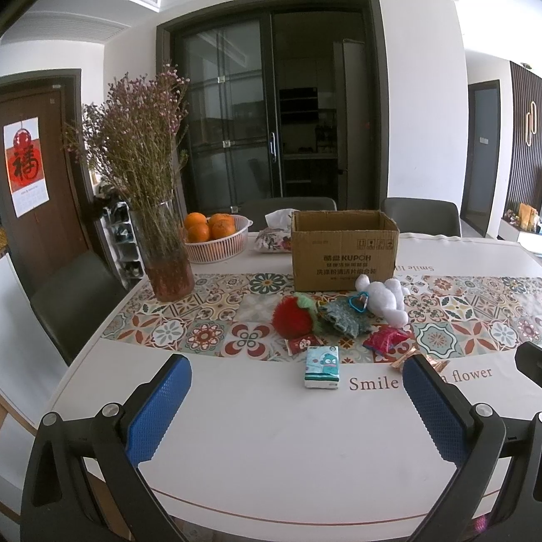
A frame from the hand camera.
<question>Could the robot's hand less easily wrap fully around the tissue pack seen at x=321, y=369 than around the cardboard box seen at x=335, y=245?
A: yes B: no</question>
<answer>B</answer>
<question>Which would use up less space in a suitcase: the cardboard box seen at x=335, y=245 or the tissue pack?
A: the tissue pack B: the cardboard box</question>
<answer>A</answer>
